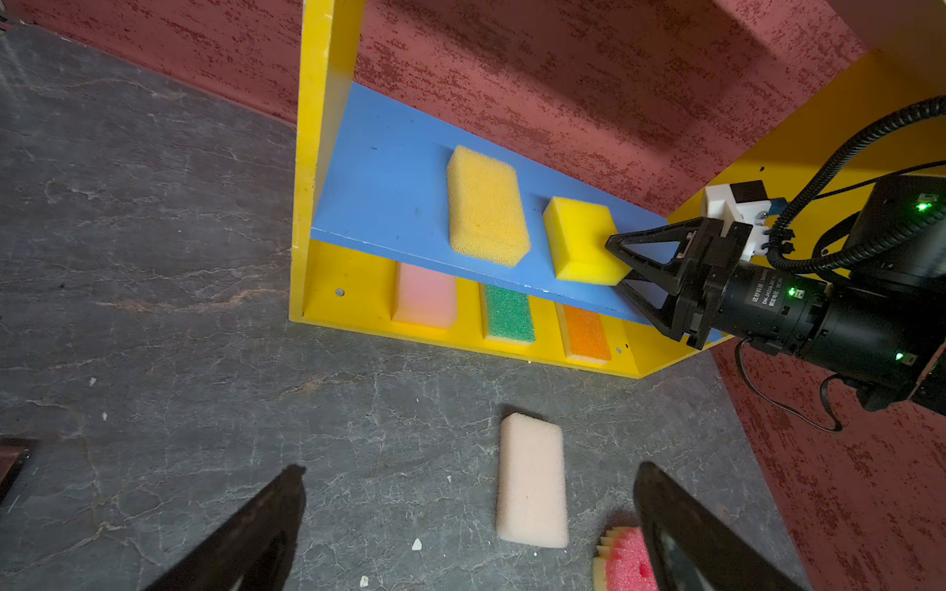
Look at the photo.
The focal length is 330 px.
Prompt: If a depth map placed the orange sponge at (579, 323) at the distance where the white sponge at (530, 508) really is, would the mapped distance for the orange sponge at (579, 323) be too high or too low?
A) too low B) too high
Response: A

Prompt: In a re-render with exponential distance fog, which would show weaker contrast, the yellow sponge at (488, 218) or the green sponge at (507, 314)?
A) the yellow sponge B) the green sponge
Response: B

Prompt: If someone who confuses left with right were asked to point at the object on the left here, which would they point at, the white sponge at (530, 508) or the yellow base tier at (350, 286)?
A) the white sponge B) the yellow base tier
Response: A

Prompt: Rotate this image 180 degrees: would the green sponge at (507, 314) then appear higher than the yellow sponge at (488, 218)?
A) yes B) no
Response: A

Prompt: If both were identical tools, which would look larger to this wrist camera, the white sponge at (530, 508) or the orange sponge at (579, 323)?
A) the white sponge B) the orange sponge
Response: A

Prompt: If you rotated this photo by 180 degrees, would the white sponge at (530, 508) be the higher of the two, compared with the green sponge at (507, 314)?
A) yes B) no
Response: A

